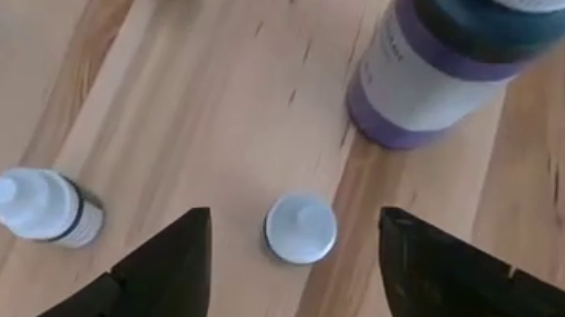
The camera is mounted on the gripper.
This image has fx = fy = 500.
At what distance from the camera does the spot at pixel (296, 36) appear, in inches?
6.8 inches
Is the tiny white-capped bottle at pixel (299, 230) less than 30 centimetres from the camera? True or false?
true
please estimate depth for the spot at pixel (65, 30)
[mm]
166 millimetres
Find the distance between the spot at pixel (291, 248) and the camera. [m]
0.121 metres
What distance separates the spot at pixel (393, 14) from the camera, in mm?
114 millimetres
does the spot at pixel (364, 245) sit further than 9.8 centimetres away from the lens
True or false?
true
